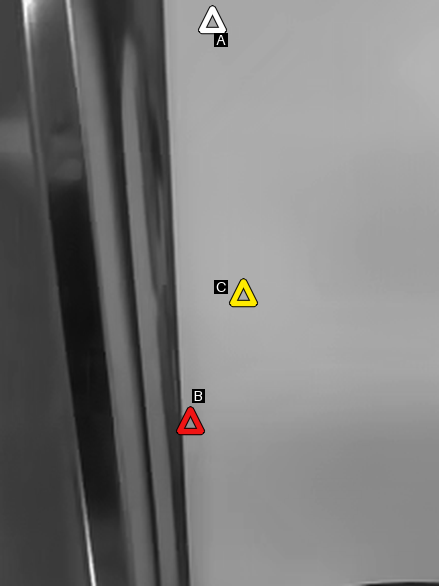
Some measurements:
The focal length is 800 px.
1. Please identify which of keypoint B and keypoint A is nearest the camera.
keypoint A
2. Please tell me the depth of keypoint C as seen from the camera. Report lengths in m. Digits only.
0.211
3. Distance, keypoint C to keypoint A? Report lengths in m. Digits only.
0.069
